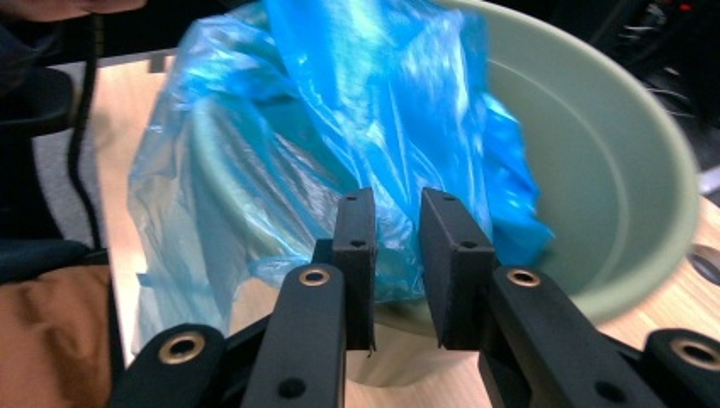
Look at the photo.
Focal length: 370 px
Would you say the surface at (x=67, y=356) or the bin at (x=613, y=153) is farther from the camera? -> the surface at (x=67, y=356)
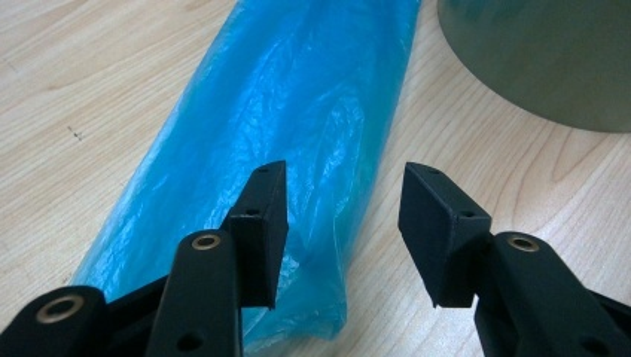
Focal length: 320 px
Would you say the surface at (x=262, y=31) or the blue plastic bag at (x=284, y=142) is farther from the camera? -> the surface at (x=262, y=31)
